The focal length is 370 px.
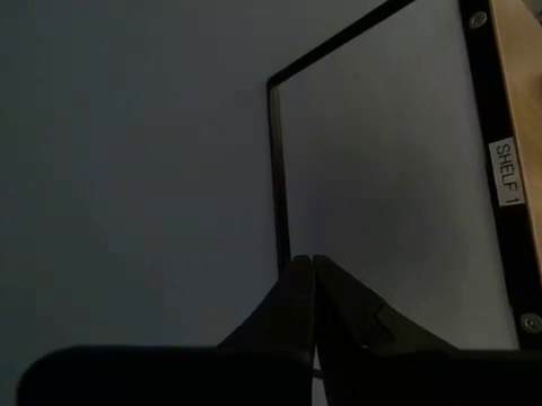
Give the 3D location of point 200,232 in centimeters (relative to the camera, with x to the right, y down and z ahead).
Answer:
(-4.0, 1.7, 21.1)

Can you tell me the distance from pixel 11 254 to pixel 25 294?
18 mm

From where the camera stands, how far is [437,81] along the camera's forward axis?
0.460 metres

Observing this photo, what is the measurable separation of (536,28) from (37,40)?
0.872 ft

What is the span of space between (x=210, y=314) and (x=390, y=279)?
179 mm

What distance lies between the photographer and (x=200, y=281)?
0.206 metres

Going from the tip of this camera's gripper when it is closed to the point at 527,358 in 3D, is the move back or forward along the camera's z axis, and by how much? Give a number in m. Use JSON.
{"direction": "back", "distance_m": 0.075}

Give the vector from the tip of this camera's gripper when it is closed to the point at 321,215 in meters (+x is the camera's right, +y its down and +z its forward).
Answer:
(0.027, -0.009, 0.169)

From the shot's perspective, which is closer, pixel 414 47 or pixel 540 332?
pixel 540 332

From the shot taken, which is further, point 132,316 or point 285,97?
point 285,97

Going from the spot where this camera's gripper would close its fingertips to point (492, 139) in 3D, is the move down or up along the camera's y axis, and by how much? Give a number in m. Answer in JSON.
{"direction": "up", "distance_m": 0.046}

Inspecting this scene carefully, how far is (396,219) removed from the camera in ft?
1.126

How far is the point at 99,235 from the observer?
177 millimetres

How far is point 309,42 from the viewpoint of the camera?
1.015 ft

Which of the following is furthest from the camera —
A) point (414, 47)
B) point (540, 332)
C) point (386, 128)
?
point (414, 47)

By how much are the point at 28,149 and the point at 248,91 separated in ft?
0.462

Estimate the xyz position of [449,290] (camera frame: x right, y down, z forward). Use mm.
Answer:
(188, 92, 383)

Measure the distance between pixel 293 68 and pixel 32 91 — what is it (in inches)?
6.03

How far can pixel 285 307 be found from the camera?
0.070 meters

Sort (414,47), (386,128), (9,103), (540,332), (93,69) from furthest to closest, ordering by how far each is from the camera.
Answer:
1. (414,47)
2. (386,128)
3. (93,69)
4. (9,103)
5. (540,332)

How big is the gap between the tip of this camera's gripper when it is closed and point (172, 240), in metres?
0.111

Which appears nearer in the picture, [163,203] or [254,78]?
[163,203]

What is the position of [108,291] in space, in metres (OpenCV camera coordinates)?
(-0.077, 0.042, 0.174)

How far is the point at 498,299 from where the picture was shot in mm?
458

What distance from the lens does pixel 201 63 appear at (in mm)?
234

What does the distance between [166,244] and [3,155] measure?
0.273ft

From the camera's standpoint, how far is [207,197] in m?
0.218
